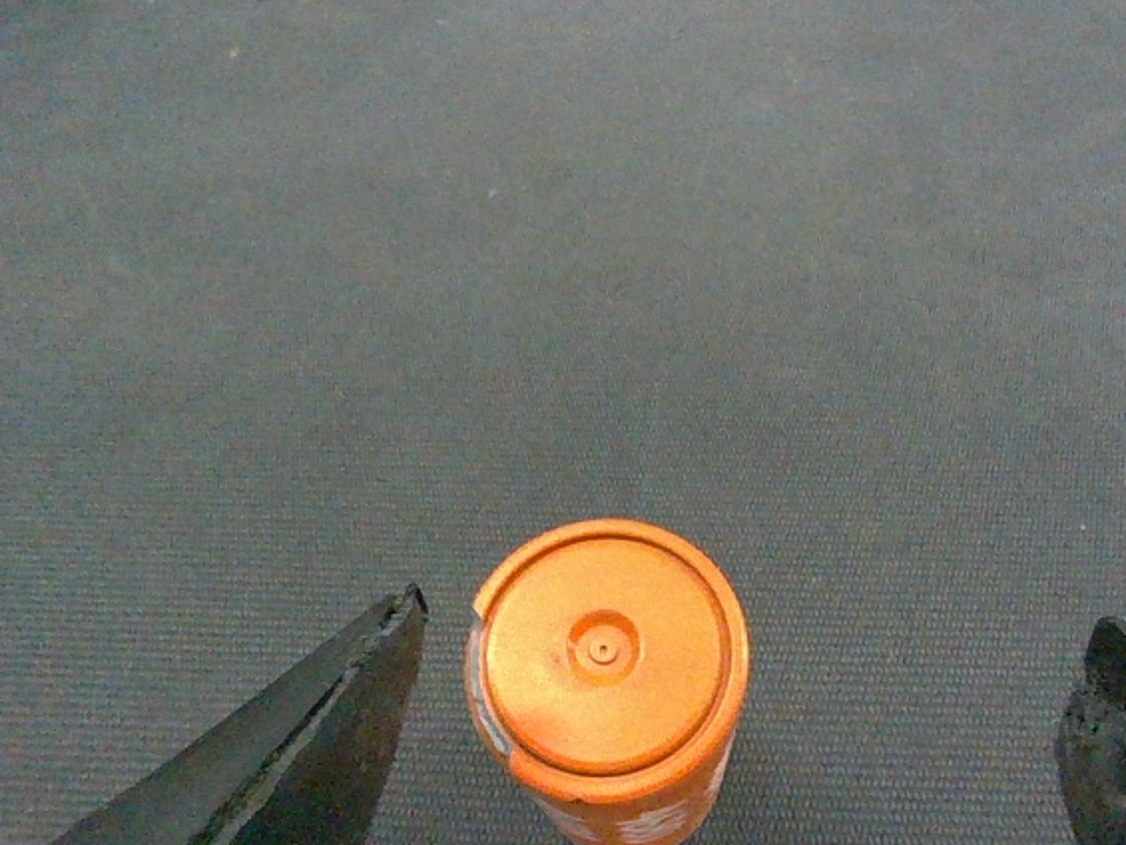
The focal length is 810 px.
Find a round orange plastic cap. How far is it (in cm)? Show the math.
Pixel: (608, 638)
Opposite edges: (498, 712), (710, 585)
Apparent span = √((710 − 498)² + (712 − 585)²) = 247 px
Actual span ≈ 3.9 cm
Depth = focal length × actual span / apparent span = 810 × 3.9 / 247 = 12.8 cm
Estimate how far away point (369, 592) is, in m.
0.223
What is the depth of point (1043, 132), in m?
0.361
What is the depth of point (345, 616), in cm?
21.8
